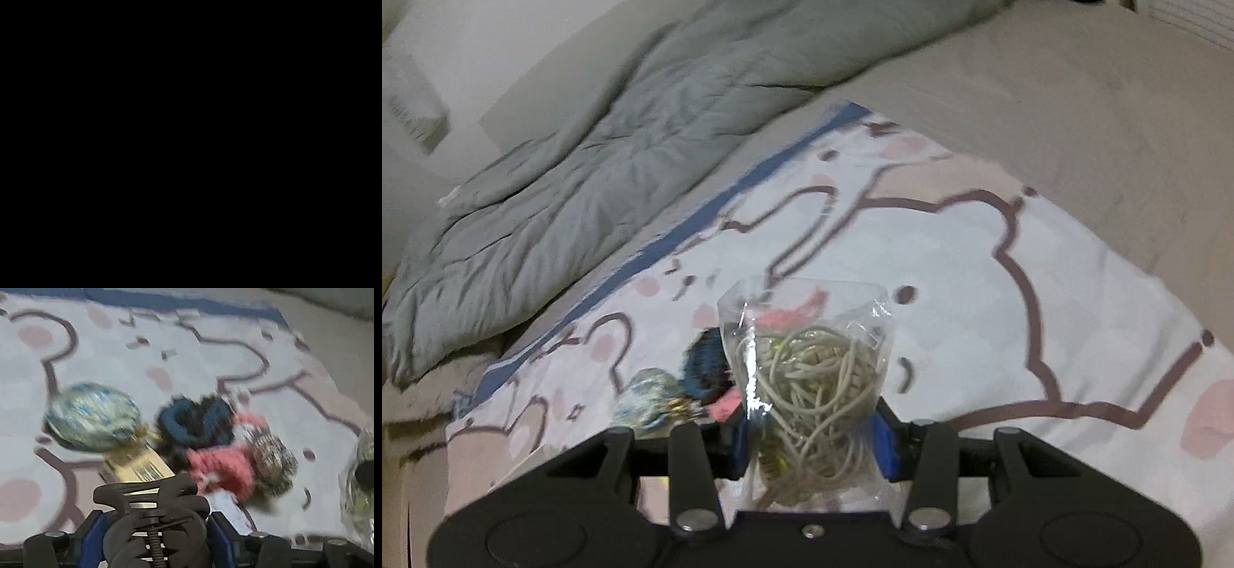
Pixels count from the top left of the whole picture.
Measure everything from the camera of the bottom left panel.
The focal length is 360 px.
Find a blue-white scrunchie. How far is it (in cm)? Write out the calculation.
Position in the image: (91, 422)
Edge pixels: (47, 410), (143, 426)
Apparent span = √((143 − 47)² + (426 − 410)²) = 97 px
Physical span ≈ 9.8 cm
Depth = focal length × physical span / apparent span = 360 × 9.8 / 97 = 36.4 cm
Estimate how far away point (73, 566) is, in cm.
10.1
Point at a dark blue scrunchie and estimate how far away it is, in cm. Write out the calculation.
Position in the image: (195, 419)
Edge pixels: (157, 433), (233, 431)
Apparent span = √((233 − 157)² + (433 − 431)²) = 76 px
Physical span ≈ 7.9 cm
Depth = focal length × physical span / apparent span = 360 × 7.9 / 76 = 37.4 cm
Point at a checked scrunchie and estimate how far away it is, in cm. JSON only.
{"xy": [272, 458], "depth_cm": 32.0}
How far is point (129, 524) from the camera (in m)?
0.135
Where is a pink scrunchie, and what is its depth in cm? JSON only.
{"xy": [221, 464], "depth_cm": 33.8}
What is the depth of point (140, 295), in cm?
57.6
